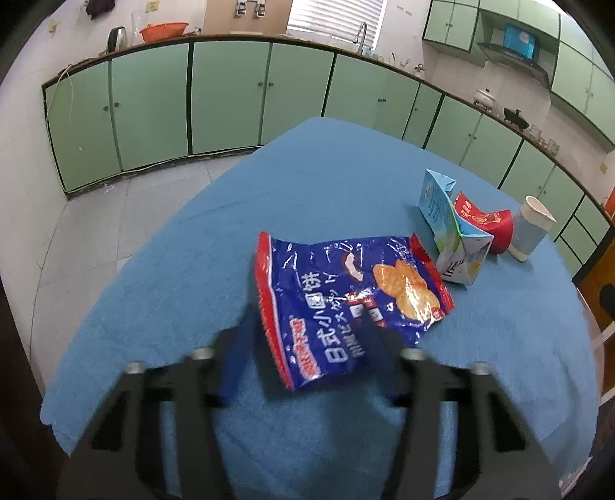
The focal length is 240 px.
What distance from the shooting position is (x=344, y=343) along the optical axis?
0.11 metres

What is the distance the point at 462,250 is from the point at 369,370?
0.362 ft

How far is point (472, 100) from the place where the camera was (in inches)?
71.02

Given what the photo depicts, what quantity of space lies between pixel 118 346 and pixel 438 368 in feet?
0.51

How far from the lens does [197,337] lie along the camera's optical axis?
10.9 centimetres

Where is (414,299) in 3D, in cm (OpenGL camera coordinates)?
(6.6, -2.9, -13.9)

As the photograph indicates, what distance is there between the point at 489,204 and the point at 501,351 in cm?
30.6

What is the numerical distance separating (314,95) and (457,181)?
1309 millimetres

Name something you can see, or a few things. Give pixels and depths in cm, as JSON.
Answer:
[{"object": "snack bag", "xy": [346, 300], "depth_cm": 13.1}]

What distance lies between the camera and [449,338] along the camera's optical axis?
13.6cm

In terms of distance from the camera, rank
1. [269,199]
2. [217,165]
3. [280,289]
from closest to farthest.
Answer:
[280,289]
[269,199]
[217,165]

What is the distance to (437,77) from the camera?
2045 mm

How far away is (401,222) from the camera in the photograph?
0.726 feet

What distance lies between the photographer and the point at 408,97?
1.58 meters

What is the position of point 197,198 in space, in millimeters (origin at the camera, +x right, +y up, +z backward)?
(-102, 49, -193)

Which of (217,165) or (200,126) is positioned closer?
(200,126)

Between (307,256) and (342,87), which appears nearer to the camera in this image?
(307,256)

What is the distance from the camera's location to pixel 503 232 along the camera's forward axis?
190mm
